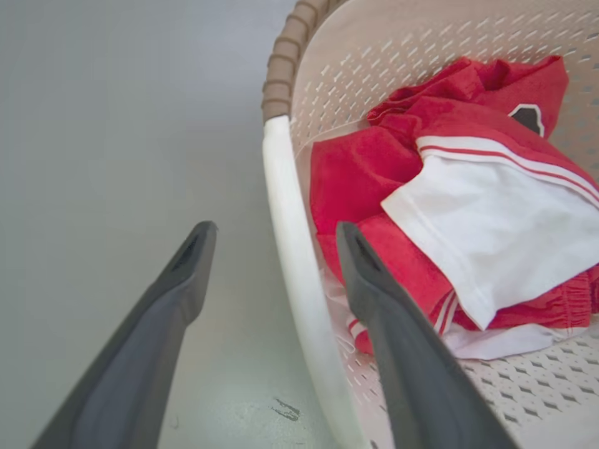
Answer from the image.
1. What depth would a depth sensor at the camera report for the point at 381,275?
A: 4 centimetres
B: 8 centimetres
B
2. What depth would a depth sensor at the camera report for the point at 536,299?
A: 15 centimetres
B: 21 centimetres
B
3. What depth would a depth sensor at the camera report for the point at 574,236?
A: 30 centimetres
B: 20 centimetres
B
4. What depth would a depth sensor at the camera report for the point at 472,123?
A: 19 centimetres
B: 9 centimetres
A
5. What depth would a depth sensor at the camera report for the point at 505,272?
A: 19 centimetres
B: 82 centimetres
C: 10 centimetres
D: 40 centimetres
A
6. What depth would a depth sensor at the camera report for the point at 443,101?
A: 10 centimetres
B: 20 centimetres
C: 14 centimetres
B
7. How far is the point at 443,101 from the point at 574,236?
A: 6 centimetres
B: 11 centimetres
B
